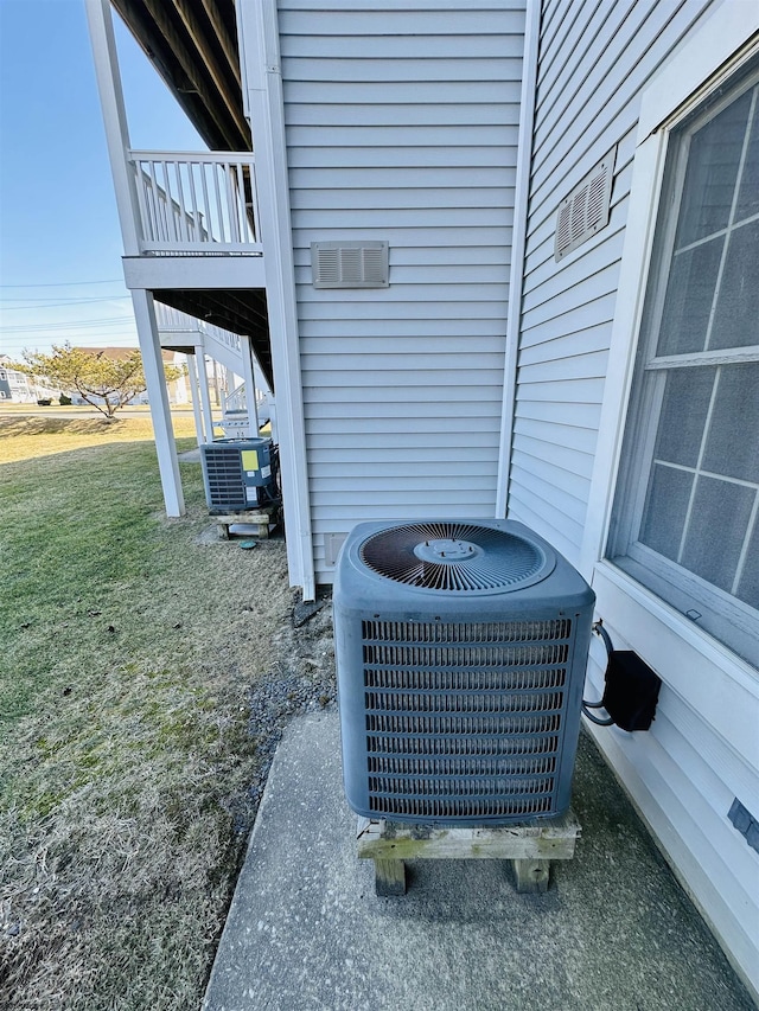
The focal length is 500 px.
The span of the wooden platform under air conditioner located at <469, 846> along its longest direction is 0.61 m.
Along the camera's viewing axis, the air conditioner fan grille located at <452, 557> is 1.46 m out.
